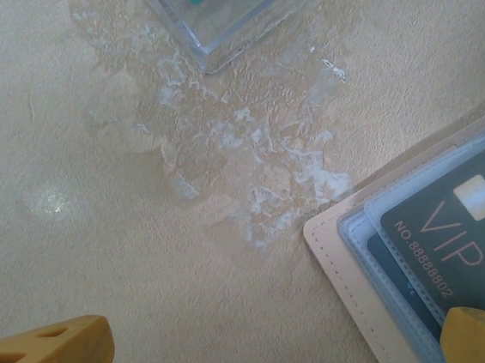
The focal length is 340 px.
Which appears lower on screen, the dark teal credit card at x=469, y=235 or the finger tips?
The finger tips
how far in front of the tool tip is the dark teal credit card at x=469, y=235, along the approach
About 14 millimetres
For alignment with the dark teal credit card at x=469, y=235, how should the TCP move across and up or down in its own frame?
57 millimetres to the right; 21 millimetres up
